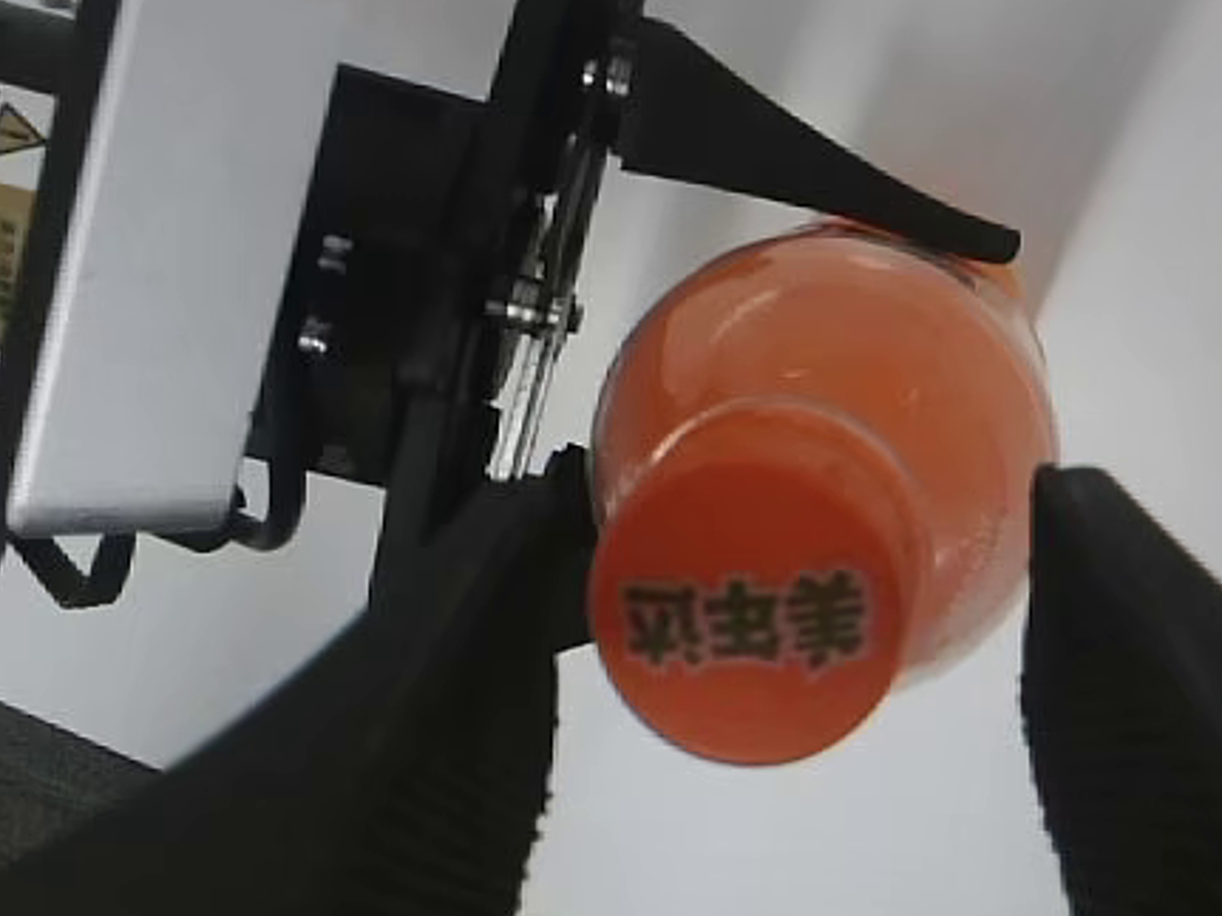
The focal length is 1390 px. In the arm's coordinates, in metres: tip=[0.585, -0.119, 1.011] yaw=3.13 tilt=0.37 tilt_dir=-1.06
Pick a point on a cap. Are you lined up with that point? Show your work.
Cap: at (747, 613)
Going straight down, the gripper lands at: (796, 574)
Gap right in the picture ≈ -0.005 m
Gap up in the picture ≈ -0.004 m
Picture right, in the arm's axes = (cos(yaw), sin(yaw)) = (cos(3.13), sin(3.13)) = (-1.000, 0.012)
Picture up, in the arm's axes = (-sin(yaw), cos(yaw)) = (-0.012, -1.000)
Move = gap right × picture right + gap up × picture up = -0.005 × (-1.000, 0.012) + (-0.004) × (-0.012, -1.000) = (0.005, 0.004) m
Goal = tip + move = (0.585, -0.119) + (0.005, 0.004) = (0.590, -0.115) m
Length of the move = √(0.005² + 0.004²) = 0.006 m
Lined up (within 0.02 m)? 0.006 < 0.02, so yes
